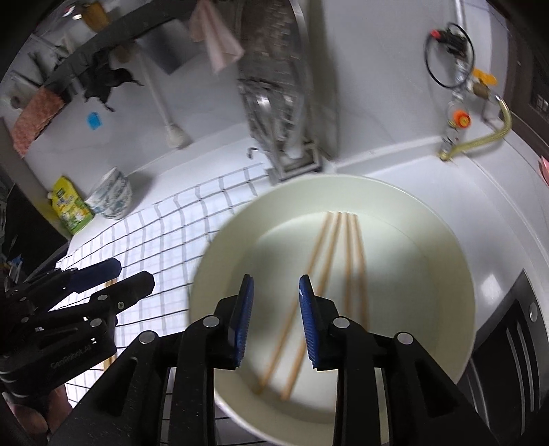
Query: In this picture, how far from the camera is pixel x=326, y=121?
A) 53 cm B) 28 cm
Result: B
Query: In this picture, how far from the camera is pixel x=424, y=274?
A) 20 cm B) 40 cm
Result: A
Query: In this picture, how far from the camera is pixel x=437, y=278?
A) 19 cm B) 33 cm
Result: A
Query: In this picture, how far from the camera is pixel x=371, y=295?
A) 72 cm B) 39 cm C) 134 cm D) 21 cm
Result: D
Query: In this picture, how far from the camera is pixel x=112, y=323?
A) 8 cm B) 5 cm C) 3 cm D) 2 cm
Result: A
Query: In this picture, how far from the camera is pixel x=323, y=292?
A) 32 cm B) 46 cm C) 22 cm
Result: C
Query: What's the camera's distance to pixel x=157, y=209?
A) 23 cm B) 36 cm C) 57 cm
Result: B
